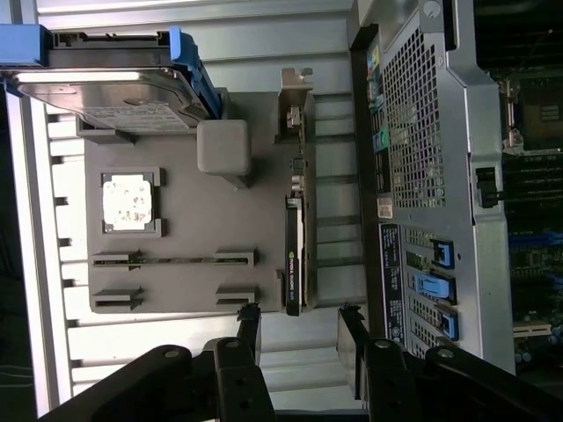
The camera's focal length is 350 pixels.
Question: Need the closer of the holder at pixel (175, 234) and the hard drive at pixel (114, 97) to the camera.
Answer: the hard drive

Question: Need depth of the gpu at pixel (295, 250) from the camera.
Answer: about 25.5 centimetres

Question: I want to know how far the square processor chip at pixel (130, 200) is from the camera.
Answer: about 31.1 centimetres

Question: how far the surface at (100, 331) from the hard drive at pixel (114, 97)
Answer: about 23.9 centimetres

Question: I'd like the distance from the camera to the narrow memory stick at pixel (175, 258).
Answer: about 32.4 centimetres

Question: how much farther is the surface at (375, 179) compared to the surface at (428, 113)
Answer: about 11.3 centimetres

